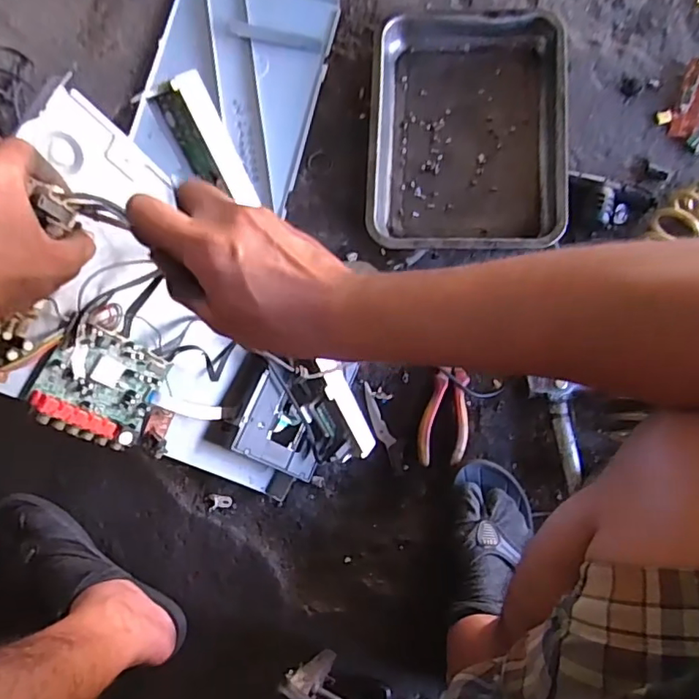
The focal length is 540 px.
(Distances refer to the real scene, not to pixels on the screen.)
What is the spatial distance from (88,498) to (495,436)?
0.541 m

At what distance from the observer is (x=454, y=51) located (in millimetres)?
847

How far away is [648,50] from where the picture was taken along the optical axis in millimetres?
848

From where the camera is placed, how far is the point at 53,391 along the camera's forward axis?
0.480 m

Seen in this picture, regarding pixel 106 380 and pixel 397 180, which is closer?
pixel 106 380

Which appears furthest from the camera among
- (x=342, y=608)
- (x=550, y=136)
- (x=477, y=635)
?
(x=550, y=136)

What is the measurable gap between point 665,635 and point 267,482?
0.548m

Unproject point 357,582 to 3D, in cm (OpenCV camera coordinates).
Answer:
(1.1, 30.5, 65.8)

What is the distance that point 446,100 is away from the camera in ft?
2.737

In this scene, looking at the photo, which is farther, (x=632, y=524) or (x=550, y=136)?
(x=550, y=136)

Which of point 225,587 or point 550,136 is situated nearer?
point 225,587

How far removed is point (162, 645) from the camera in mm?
599

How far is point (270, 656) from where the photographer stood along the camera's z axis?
62.6 centimetres

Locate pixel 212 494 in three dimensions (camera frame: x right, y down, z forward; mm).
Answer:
(-179, 198, 701)

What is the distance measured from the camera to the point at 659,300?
0.227 meters

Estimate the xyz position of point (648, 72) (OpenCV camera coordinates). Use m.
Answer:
(0.443, -0.396, 0.835)

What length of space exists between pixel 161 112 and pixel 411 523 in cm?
51.7

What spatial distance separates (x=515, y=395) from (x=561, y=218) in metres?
0.235

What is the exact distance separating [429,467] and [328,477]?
5.35 inches

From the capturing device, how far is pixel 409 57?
33.31 inches

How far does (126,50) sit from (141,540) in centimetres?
69.6

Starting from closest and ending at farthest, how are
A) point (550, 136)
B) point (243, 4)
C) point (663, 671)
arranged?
point (663, 671) → point (550, 136) → point (243, 4)

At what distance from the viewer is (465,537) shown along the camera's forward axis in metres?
0.604
